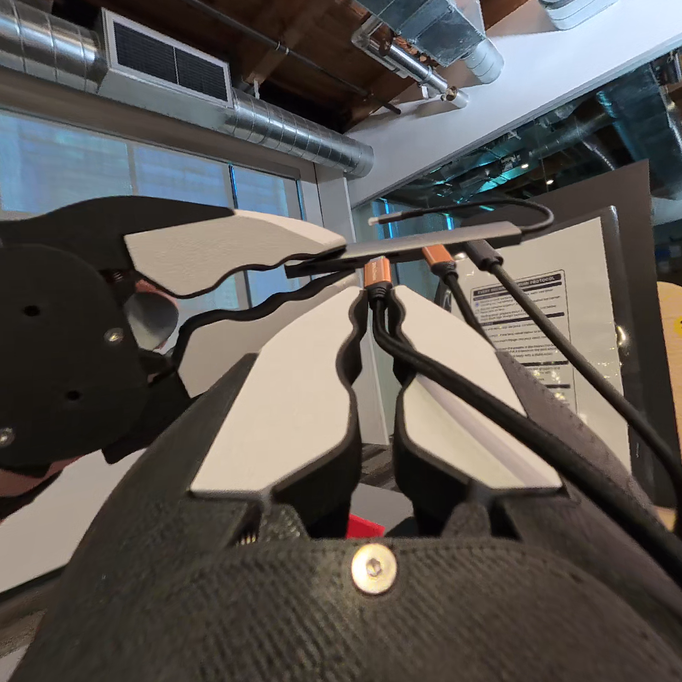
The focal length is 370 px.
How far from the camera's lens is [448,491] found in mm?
68

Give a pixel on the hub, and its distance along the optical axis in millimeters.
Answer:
(430, 241), 175 millimeters

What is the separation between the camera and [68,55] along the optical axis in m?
1.973

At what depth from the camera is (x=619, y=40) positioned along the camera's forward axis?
74.82 inches

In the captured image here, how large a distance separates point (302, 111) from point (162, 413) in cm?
402.3

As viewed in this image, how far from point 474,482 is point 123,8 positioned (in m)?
3.567

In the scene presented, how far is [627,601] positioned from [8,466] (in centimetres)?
16.8

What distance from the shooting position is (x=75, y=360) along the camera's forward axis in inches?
5.40

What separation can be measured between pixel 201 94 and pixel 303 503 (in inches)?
109.91

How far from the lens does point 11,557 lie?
7.424 ft

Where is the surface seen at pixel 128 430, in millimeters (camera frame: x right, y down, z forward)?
(-74, 31, 146)

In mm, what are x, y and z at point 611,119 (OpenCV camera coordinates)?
(2767, -2246, 3288)

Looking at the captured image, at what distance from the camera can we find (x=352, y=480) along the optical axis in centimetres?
8.0

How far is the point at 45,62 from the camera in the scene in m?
1.962

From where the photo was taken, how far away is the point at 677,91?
2983mm

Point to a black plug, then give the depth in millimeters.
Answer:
[481, 253], 161 millimeters
